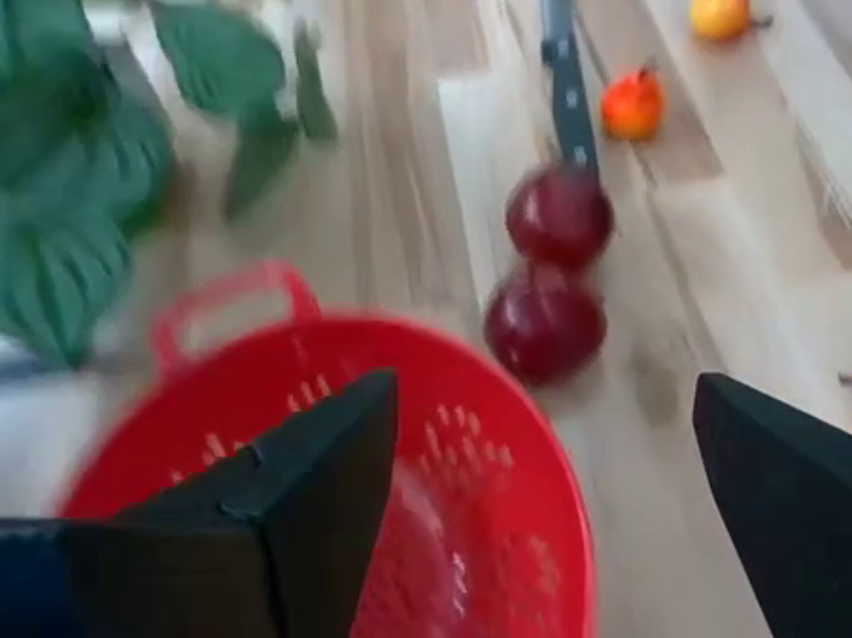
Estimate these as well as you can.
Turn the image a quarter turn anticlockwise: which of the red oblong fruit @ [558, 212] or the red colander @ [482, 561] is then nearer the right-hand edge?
The red colander.
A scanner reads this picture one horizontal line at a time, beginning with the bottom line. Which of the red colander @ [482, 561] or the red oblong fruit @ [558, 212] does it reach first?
The red colander.
